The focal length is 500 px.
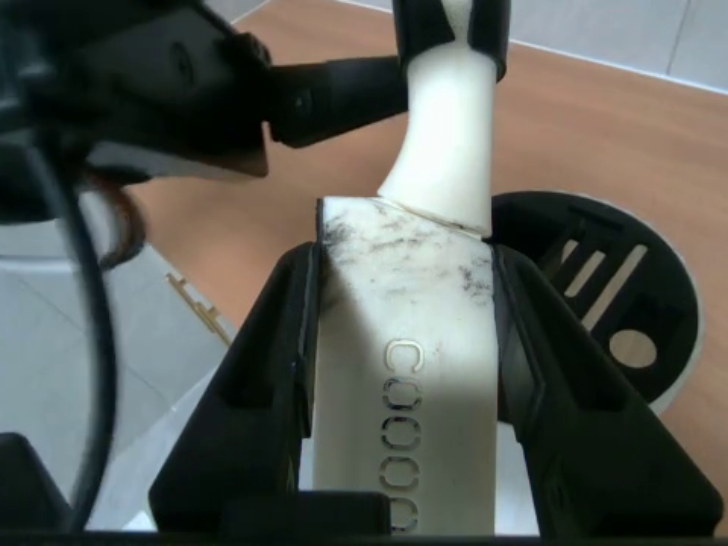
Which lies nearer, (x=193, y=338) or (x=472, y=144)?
(x=472, y=144)

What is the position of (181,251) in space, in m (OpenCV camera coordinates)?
(-0.236, -0.029, 0.635)

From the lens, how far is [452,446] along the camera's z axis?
11.4 centimetres

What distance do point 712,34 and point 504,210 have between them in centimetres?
50.3

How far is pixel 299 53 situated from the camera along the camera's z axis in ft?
2.919

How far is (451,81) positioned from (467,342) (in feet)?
0.211

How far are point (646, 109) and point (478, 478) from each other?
0.646 meters

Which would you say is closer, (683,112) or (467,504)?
(467,504)

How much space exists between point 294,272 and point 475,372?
0.047m

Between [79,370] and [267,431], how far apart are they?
1.266 meters

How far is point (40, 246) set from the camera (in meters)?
0.947

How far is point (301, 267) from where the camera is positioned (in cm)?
11.4

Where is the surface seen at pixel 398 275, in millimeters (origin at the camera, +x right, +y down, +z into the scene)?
(8, 0, 118)

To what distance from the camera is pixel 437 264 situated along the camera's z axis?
0.389 ft

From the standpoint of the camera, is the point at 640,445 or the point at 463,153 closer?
the point at 640,445

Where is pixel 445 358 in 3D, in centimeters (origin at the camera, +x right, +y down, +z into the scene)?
(1.8, 2.0, 11.4)

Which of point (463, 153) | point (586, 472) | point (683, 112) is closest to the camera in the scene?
point (586, 472)

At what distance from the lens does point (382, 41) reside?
2.796 feet

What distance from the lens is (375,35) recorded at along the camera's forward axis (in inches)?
34.27

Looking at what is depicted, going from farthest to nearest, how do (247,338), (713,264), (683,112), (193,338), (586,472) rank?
1. (193,338)
2. (683,112)
3. (713,264)
4. (247,338)
5. (586,472)

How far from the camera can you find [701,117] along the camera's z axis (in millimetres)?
583

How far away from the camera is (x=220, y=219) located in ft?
2.147

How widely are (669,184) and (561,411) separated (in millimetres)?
556
